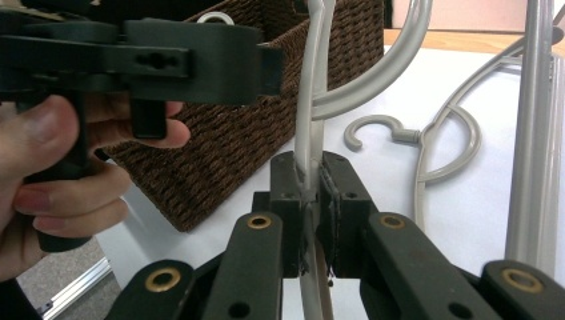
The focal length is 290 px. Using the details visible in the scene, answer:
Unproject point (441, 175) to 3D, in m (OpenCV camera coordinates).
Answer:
(0.142, 0.014, 0.255)

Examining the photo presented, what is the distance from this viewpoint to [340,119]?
36.7 centimetres

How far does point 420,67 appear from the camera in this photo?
1.311ft

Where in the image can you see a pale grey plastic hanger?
[309, 100]

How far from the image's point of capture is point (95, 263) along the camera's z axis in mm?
1211

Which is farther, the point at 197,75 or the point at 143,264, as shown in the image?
the point at 143,264

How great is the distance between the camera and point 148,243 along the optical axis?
0.308 metres

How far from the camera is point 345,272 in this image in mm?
75

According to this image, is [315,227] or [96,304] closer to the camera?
[315,227]

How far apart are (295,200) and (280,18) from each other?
21.24 inches

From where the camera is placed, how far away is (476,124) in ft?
0.927

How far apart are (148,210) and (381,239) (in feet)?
1.108

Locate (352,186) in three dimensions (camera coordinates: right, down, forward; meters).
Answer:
(0.019, 0.007, 0.078)

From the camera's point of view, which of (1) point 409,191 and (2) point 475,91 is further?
(2) point 475,91

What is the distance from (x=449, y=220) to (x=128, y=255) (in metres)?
0.310

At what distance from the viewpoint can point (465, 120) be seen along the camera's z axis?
0.961 feet

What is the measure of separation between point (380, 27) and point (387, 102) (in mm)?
115

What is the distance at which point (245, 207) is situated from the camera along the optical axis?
1.001 feet
